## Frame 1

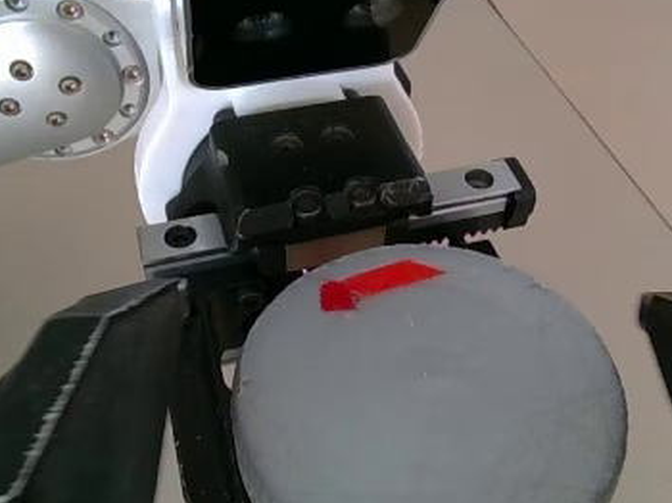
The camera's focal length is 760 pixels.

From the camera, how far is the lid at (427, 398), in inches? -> Roughly 4 inches from the viewpoint.
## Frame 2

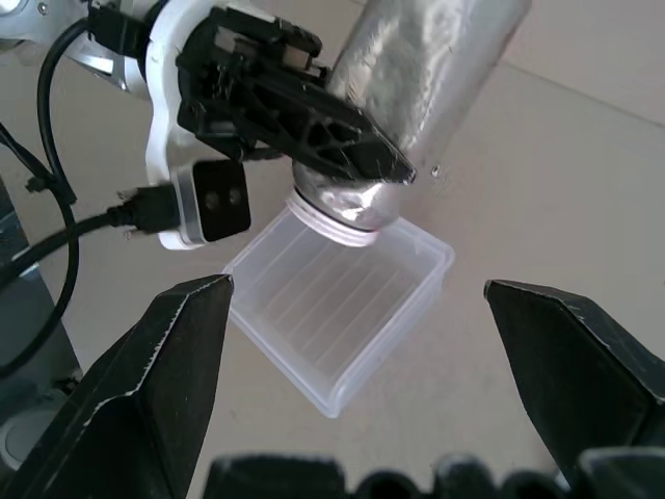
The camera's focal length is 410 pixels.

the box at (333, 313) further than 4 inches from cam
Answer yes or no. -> yes
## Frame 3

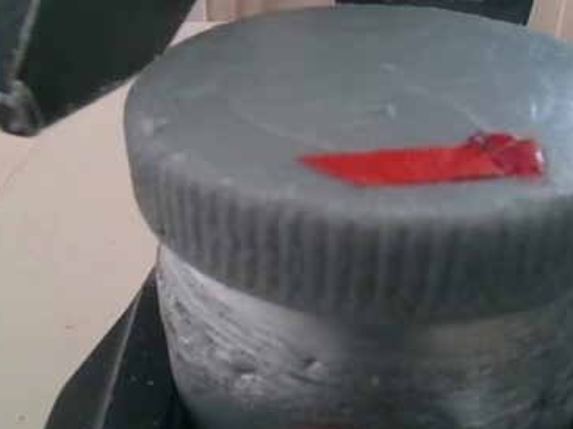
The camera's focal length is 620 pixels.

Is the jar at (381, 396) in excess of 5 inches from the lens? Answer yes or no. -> no
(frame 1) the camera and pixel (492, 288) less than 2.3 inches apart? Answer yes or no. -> no
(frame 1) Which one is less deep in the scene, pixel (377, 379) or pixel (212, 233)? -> That's pixel (377, 379).
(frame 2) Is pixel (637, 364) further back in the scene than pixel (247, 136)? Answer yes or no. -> no
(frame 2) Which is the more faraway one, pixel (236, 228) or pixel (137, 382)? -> Pixel (236, 228) is farther.
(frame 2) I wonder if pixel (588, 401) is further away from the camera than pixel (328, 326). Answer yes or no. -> no
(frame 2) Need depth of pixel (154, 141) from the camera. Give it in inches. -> Close to 7 inches.
